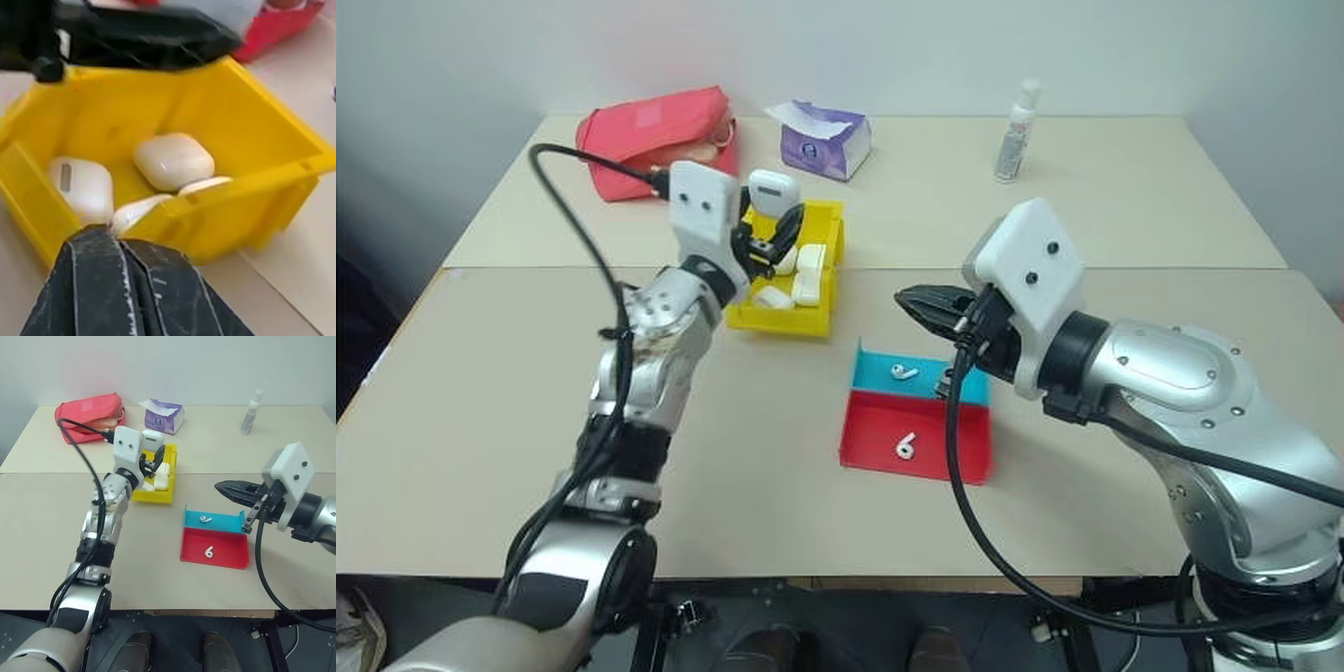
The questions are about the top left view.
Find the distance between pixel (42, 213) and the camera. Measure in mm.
~297 mm.
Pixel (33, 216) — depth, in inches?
~11.8 in.
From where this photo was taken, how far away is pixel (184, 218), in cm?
~28.2 cm.
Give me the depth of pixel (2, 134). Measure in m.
~0.321 m.
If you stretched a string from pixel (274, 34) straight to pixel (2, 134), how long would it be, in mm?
~355 mm.
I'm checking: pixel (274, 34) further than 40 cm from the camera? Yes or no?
Yes.
